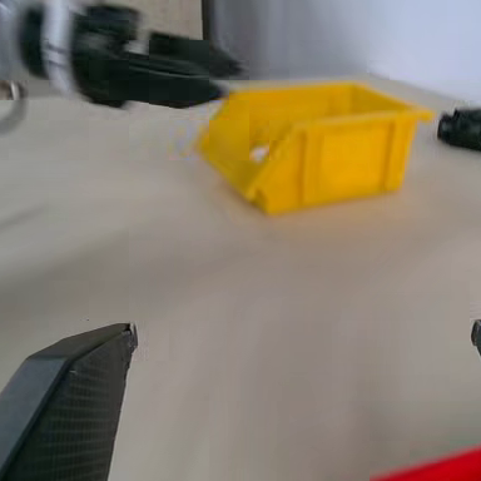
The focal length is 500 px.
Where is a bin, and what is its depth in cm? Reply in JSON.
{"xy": [298, 147], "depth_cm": 39.5}
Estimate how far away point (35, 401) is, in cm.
6.4
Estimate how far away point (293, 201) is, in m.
0.429
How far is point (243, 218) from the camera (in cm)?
45.0
